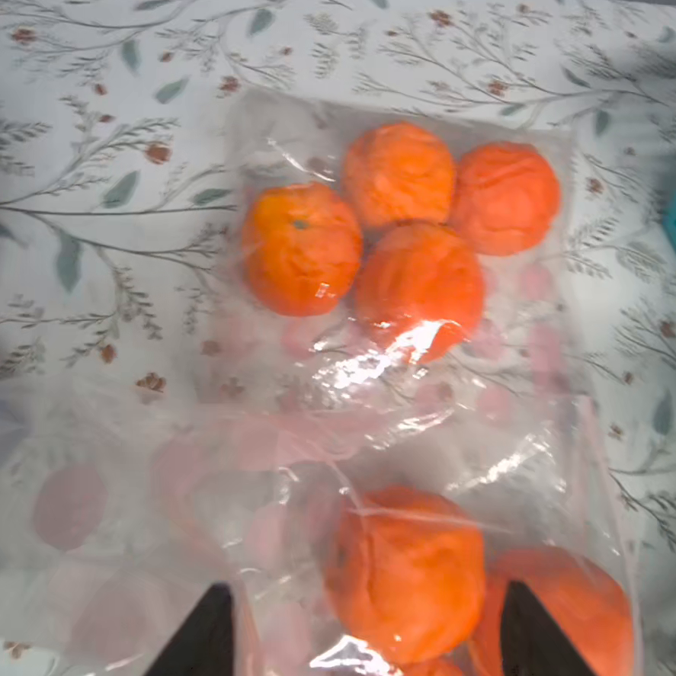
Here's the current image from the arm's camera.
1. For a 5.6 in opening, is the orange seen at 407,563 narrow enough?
yep
